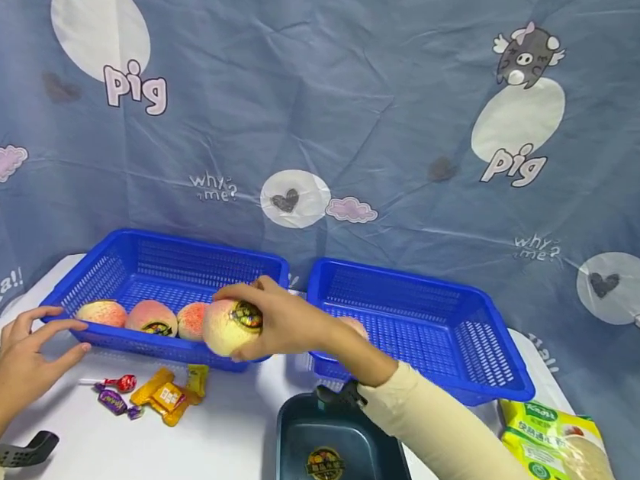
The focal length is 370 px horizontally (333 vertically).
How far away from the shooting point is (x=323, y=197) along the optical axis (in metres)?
0.652

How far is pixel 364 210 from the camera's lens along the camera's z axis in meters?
0.671

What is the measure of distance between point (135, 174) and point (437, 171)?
51.2 centimetres

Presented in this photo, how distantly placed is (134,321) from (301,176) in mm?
372

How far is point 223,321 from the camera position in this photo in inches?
16.22

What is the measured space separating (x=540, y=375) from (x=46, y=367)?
0.833 meters

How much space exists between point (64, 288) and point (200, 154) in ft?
1.037

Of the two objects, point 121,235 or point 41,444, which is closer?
point 41,444

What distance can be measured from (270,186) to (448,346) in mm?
484

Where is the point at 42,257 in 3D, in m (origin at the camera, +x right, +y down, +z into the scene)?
(-0.543, 0.037, 0.654)

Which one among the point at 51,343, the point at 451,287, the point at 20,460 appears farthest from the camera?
the point at 451,287

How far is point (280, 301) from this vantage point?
0.410 m

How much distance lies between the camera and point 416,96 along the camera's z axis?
55.4 centimetres

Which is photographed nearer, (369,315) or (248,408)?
(248,408)

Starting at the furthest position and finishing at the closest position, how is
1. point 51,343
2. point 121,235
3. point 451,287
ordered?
point 451,287 → point 121,235 → point 51,343

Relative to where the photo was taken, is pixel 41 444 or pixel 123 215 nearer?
pixel 41 444

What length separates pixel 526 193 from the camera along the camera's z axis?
685 millimetres

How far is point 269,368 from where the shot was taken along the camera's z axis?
1.972 feet

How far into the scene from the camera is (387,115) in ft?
1.868

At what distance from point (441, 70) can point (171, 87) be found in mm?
385

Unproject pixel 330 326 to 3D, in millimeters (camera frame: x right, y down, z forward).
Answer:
(10, 102, 389)

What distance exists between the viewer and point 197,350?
0.494 m

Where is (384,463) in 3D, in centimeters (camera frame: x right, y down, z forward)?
(8.7, 34.2, 50.6)
